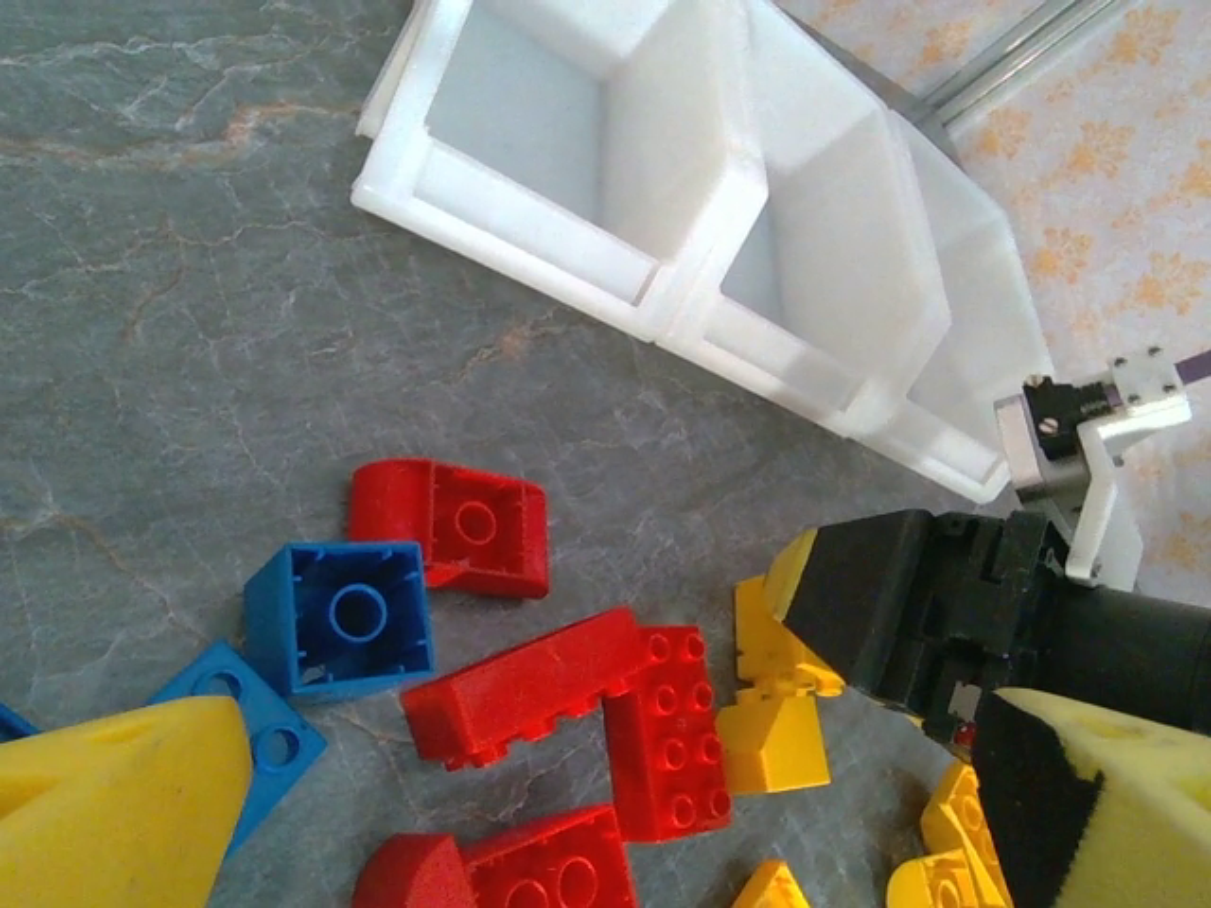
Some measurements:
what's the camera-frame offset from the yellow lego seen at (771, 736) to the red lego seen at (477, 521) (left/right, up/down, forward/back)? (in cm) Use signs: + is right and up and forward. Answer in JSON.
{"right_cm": -9.2, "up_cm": 7.2, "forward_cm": -2.2}
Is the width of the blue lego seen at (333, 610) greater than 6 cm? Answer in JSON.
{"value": false}
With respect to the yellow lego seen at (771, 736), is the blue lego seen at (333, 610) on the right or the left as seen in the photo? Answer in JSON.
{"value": "left"}
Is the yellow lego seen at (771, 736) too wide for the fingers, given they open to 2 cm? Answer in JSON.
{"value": true}
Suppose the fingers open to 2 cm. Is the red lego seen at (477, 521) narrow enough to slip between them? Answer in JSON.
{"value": false}
